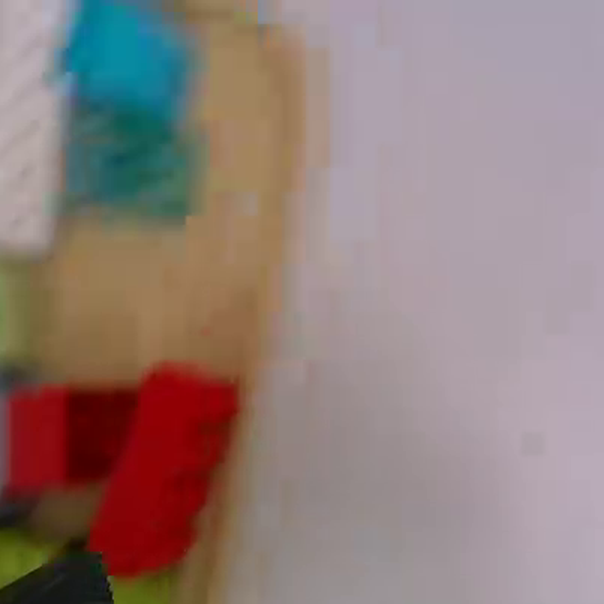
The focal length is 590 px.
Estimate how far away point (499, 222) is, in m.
0.22
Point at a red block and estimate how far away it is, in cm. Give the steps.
Pixel: (164, 472)
Edge pixels: (129, 575), (200, 371)
Span in pixels = √((200 − 129)² + (575 − 371)²) = 216 px
Actual span ≈ 6.6 cm
Depth = focal length × actual span ÷ span in pixels = 590 × 6.6 ÷ 216 = 18.0 cm
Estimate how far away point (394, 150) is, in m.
0.22
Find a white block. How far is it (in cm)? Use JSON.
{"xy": [11, 126], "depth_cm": 20.0}
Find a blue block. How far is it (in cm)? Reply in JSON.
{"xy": [128, 62], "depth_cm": 19.8}
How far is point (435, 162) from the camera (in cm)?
22.1
